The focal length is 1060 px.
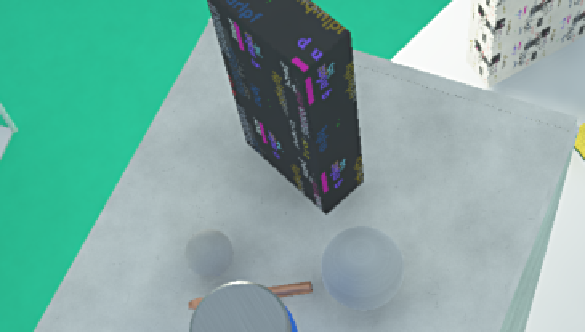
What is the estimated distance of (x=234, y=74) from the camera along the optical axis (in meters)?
0.715

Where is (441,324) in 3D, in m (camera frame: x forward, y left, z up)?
(0.724, -0.101, -0.108)

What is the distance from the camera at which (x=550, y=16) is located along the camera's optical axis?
1.487 m

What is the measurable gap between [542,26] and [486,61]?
8.9 centimetres

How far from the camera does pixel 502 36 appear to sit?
4.791 ft

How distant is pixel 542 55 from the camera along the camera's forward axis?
1.566 meters

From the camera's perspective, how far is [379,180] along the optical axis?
783 millimetres

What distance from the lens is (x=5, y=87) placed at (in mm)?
2736

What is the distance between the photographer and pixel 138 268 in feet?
2.519

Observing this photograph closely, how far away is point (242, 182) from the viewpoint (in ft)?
2.604

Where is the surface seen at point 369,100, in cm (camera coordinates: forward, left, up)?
(81.7, -5.8, 5.0)

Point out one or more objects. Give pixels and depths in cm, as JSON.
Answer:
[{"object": "box", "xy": [290, 80], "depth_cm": 63.7}]
